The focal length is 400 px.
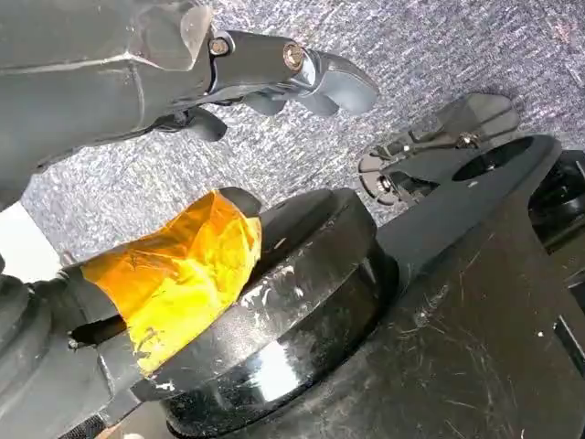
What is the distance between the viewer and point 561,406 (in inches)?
4.18

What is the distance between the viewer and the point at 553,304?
0.115 m

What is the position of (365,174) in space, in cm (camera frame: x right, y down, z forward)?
(7.8, -4.9, 43.3)

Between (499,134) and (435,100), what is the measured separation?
0.216 feet

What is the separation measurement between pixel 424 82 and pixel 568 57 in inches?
4.41

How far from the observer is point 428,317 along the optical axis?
0.298 feet

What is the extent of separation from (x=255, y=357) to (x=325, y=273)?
0.89 inches

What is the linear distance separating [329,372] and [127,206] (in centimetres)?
59.1

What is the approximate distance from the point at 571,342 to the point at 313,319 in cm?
8.4

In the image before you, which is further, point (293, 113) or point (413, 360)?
point (293, 113)

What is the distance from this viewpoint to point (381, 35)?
1.240ft

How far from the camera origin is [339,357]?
8.4 centimetres

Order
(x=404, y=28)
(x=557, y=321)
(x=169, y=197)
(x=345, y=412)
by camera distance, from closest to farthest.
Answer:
(x=345, y=412) → (x=557, y=321) → (x=404, y=28) → (x=169, y=197)

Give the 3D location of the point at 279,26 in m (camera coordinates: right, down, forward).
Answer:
(-0.014, -0.201, 0.411)

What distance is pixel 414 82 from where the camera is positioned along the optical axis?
38.3cm

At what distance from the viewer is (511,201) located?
116 millimetres

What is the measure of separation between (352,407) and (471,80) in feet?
1.185

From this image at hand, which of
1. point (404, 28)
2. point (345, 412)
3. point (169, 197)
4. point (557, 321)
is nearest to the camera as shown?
point (345, 412)

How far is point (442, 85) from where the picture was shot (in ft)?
1.230

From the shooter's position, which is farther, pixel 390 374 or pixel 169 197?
pixel 169 197

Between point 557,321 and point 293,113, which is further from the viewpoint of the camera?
point 293,113

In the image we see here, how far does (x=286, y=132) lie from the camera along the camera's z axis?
0.455 metres

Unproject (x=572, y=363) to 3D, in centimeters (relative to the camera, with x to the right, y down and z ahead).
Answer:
(8.0, 4.1, 11.4)
